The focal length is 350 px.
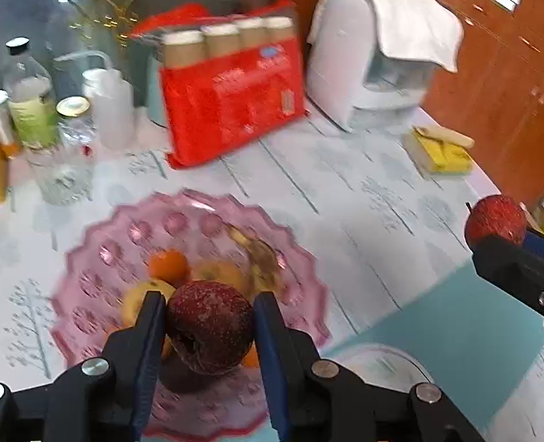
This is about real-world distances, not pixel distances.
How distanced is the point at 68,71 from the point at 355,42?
0.487 meters

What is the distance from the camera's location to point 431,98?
2.047 m

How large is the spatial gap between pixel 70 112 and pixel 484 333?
0.736 m

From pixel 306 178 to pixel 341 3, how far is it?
31.8 cm

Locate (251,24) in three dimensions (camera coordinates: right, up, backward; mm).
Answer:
(-21, 305, -482)

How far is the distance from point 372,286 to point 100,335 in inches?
13.70

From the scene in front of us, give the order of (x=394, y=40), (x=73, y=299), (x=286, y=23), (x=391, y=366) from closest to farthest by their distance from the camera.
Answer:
(x=73, y=299)
(x=391, y=366)
(x=394, y=40)
(x=286, y=23)

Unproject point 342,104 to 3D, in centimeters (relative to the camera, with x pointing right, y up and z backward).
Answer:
(14.0, 21.7, -62.6)

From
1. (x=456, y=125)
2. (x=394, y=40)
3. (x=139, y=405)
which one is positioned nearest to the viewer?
(x=139, y=405)

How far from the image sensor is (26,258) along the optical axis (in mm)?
364

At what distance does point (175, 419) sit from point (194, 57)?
0.430 meters

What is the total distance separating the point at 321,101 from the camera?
675 millimetres

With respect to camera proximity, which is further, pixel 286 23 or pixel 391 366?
pixel 286 23

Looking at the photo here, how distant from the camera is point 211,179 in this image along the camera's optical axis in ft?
1.698

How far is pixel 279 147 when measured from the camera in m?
0.599

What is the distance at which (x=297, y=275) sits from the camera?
382 mm

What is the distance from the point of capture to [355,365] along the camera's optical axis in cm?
38.9

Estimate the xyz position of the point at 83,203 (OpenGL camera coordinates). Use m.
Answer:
(-0.261, 0.024, -0.437)

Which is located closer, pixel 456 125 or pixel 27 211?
pixel 27 211

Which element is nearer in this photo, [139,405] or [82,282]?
[139,405]

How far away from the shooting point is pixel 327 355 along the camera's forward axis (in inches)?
15.33

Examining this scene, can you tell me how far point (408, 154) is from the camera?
2.236ft

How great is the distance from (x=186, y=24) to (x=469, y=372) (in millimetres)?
630
